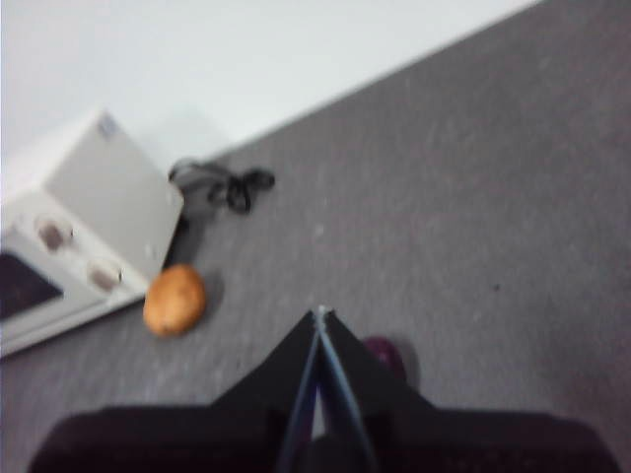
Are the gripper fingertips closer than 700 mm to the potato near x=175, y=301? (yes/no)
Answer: Yes
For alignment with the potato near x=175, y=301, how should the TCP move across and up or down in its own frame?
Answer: Left: 155 mm / down: 163 mm
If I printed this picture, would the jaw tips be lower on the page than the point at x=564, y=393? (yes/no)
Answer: No
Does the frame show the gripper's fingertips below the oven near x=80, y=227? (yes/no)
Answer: Yes
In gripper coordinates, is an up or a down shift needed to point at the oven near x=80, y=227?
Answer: Down
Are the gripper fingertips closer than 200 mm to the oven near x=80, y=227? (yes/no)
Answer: No
